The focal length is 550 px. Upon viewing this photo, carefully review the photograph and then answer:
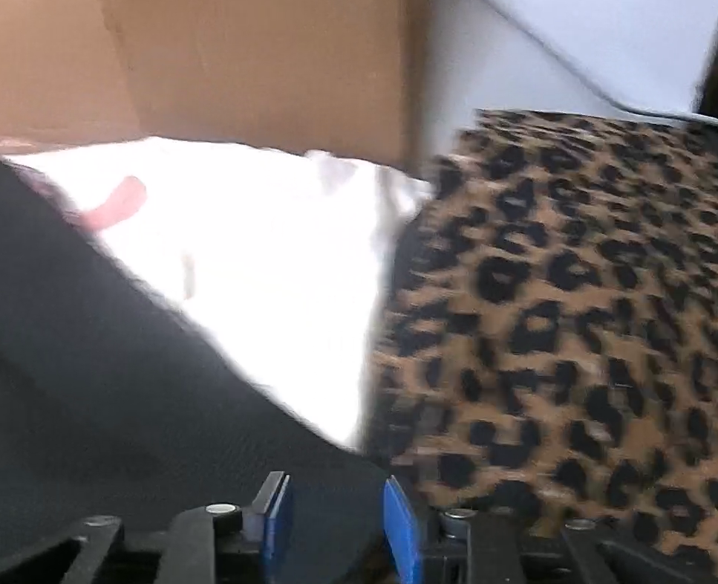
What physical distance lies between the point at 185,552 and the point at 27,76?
1.666 ft

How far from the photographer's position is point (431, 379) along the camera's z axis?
0.621ft

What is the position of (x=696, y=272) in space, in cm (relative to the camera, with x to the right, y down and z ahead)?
(16.2, -1.4, 22.8)

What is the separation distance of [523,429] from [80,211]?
0.33 meters

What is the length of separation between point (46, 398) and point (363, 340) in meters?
0.16

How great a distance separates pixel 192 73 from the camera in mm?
372

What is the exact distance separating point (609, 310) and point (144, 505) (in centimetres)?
20.2

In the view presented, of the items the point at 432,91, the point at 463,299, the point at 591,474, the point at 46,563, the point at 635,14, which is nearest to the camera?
the point at 46,563

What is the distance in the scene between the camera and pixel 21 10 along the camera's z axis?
14.51 inches

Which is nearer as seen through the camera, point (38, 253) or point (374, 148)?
point (38, 253)

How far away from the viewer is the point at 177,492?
207 mm

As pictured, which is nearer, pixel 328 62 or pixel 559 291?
pixel 559 291

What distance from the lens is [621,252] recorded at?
21.6cm

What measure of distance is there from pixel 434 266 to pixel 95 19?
335mm

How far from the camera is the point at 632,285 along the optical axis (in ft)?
0.67

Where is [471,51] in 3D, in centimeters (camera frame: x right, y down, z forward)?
(7.4, -16.0, 33.4)

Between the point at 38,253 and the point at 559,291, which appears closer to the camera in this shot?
the point at 559,291

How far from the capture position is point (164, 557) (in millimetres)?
67

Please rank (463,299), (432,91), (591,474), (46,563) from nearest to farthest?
(46,563) < (591,474) < (463,299) < (432,91)

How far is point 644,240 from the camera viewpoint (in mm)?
227

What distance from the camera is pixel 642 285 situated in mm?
206

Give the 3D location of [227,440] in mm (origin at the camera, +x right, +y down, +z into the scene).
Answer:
(-56, 63, 224)

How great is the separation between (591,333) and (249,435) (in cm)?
14.5
